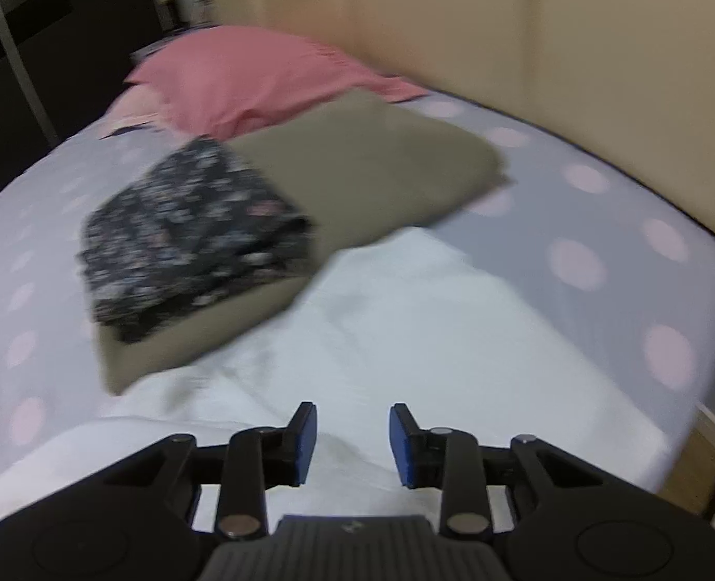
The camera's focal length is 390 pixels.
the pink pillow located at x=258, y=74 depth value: 25 in
